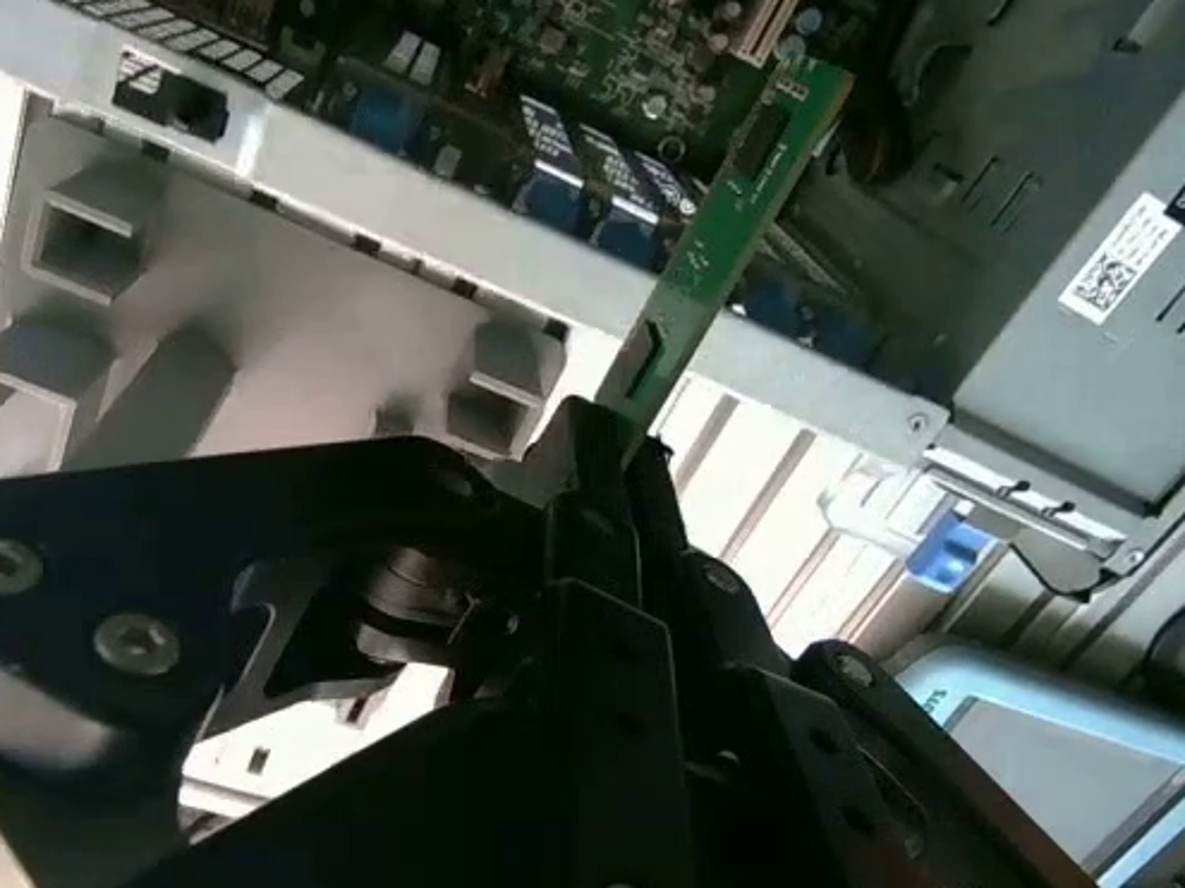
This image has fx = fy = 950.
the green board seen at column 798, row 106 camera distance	14 cm.
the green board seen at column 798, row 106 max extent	6 cm.
